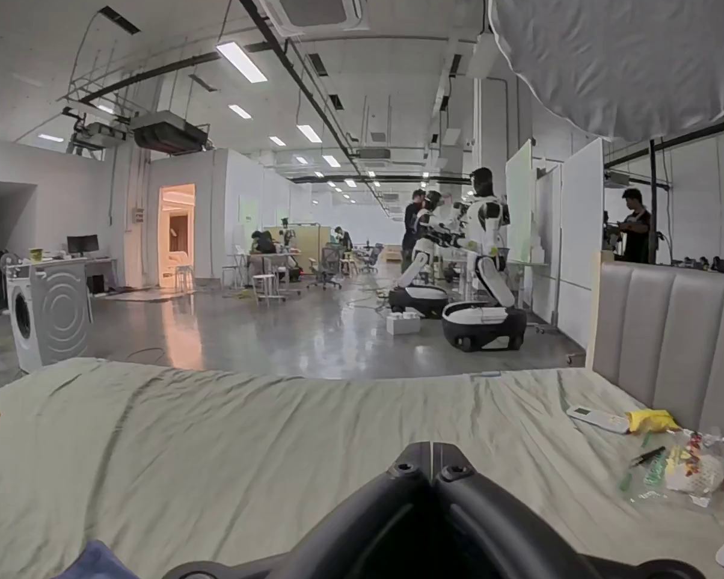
Would you say pixel x=350, y=122 lies more than 3m from where the camera is?
Yes
How far off is pixel x=570, y=526 from pixel x=350, y=122 (m)?
8.49m
Depth estimate for pixel x=581, y=140, please. [m]
5.59m
Is pixel x=527, y=97 located more distant from the camera compared to pixel x=388, y=494?
Yes
Of pixel x=570, y=526 and pixel x=542, y=128, which lies nearer to the camera?
Pixel x=570, y=526
What distance separates pixel x=336, y=281 from pixel x=388, y=494 (m)?
6.70m
Along the viewing direction, how far away is pixel x=336, y=281 (m)?
6.76m
